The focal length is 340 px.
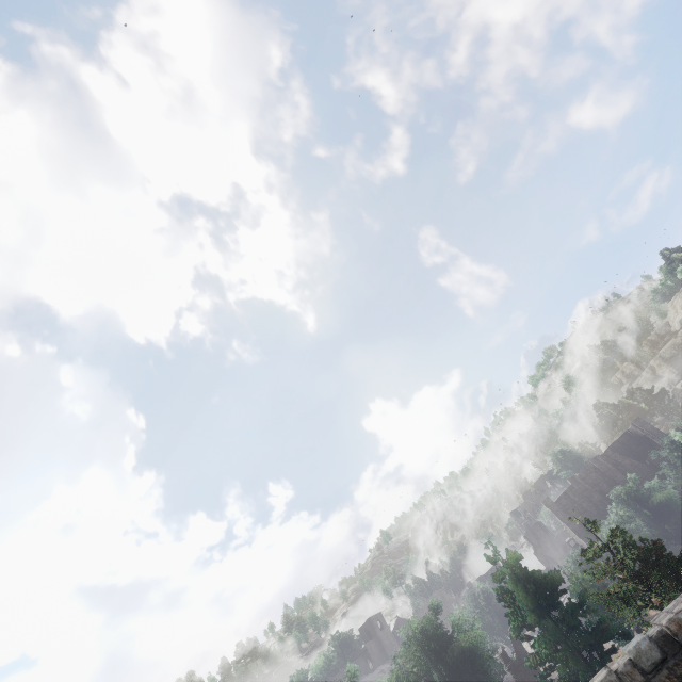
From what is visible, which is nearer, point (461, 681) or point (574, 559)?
point (461, 681)

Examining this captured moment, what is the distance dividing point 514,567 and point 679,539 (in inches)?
1164

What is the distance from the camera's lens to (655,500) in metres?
38.4

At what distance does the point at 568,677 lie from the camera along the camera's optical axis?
63.1 feet

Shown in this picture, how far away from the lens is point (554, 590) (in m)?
20.4

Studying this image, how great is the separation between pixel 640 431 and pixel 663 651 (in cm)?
5995

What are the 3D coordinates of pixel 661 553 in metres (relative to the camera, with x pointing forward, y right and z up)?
(13.82, 12.98, -8.62)

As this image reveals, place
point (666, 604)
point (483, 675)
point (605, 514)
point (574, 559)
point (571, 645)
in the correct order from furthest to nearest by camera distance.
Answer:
point (605, 514), point (574, 559), point (483, 675), point (571, 645), point (666, 604)

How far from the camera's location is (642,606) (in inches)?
554

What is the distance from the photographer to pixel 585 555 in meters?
15.7

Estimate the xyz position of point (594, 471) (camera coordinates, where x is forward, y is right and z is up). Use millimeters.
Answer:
(49188, 36506, -18830)

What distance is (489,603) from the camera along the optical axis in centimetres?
5628

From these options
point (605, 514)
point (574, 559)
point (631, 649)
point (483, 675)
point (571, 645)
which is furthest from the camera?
point (605, 514)

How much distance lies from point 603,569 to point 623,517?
36.7m

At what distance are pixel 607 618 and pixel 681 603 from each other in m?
15.3

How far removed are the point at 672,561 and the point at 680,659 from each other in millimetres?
8113

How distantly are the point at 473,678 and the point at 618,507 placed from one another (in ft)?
83.7

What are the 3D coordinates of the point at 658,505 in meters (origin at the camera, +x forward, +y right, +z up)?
(38.19, 35.50, -18.44)

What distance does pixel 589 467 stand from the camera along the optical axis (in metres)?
49.6

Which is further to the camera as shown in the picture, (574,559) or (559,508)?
(559,508)

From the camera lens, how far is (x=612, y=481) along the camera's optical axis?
4784 centimetres

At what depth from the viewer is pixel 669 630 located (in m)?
7.72

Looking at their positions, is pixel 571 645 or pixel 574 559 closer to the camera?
pixel 571 645
